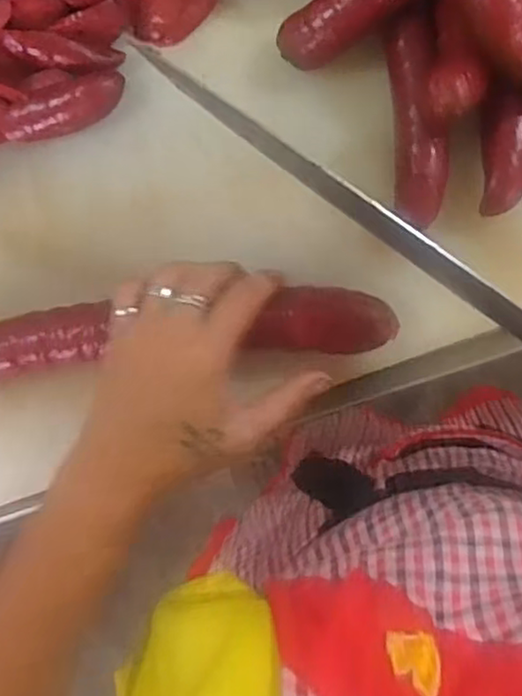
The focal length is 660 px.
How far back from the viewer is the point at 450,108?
35.3 centimetres

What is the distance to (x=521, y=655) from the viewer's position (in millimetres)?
245

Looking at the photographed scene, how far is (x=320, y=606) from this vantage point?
277 millimetres

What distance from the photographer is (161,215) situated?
0.445 metres

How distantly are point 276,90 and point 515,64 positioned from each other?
0.547ft

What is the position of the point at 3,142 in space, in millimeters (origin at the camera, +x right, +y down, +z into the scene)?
(-172, -145, 461)

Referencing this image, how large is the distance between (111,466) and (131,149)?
0.671 feet

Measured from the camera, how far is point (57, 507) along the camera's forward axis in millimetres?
366

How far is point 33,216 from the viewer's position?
0.454 meters

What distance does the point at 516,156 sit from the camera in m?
0.380

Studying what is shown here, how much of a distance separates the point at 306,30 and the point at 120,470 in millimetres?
276

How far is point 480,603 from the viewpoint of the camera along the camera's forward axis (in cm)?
27.7

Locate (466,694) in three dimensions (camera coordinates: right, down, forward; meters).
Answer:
(0.070, 0.107, 0.240)

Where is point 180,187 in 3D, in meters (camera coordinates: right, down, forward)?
(-0.052, -0.111, 0.441)

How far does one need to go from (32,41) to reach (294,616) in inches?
14.63

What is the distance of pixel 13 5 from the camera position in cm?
41.1
